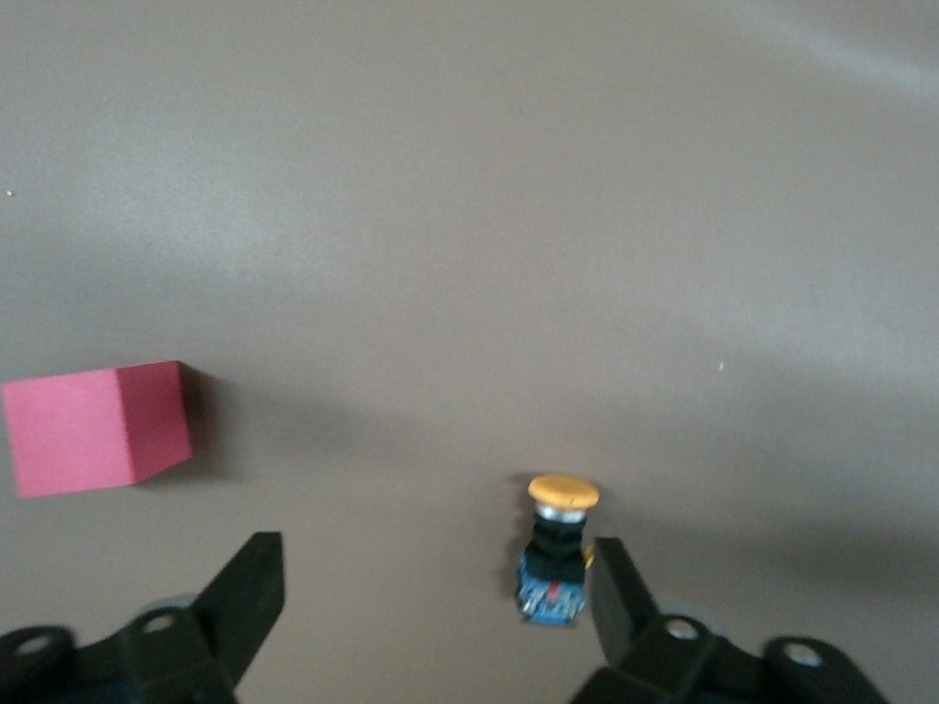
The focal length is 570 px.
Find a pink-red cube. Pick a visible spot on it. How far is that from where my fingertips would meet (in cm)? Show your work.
Where the fingertips would meet: pixel (438, 573), depth ≈ 16.4 cm
Pink-red cube: pixel (99, 429), depth ≈ 27.9 cm
Forward = object depth - fingertip depth = 27.9 - 16.4 = 11.5 cm
Right of the fingertips ≈ -17.5 cm
Down from the fingertips ≈ -2.7 cm
Total distance = √(forward² + right² + down²) = √(11.5² + (-17.5)² + (-2.7)²) = 21.1 cm
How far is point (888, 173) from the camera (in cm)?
32.0
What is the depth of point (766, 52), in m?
0.317
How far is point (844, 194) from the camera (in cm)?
32.1
